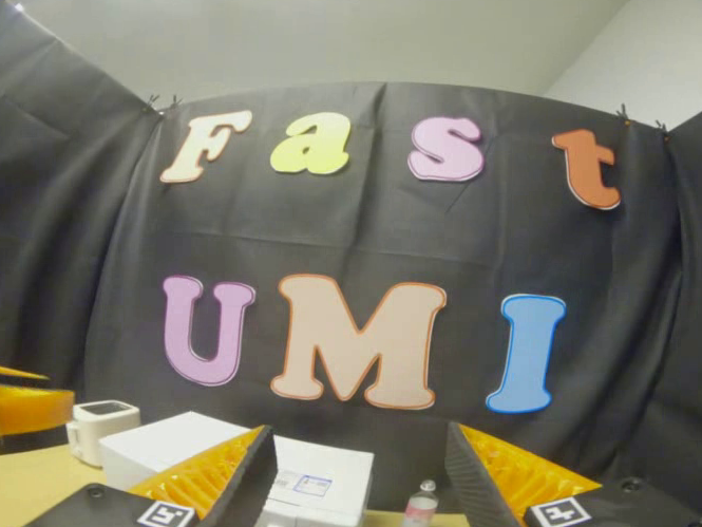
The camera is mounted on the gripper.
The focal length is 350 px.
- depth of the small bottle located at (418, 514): 0.473m.
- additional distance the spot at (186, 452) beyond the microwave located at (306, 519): 0.125m.
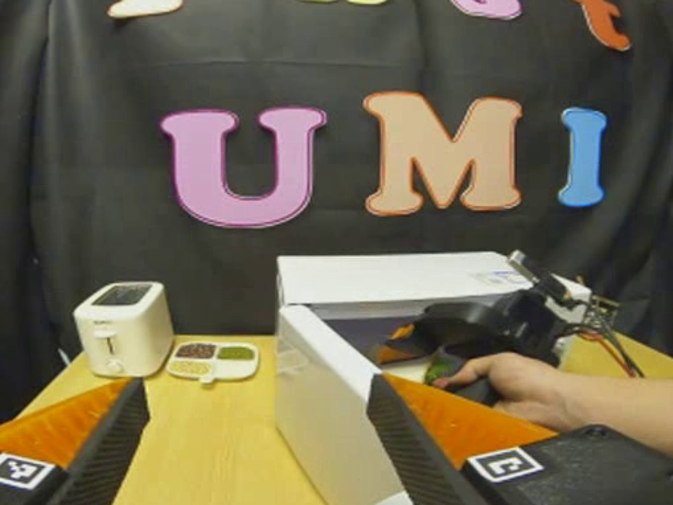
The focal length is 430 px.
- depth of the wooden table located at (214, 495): 0.403m.
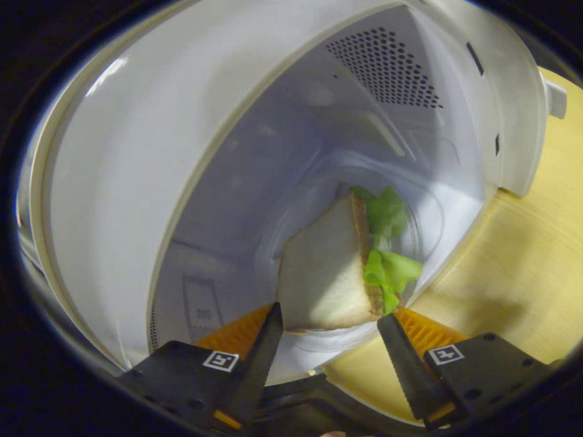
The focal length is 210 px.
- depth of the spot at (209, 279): 0.268m.
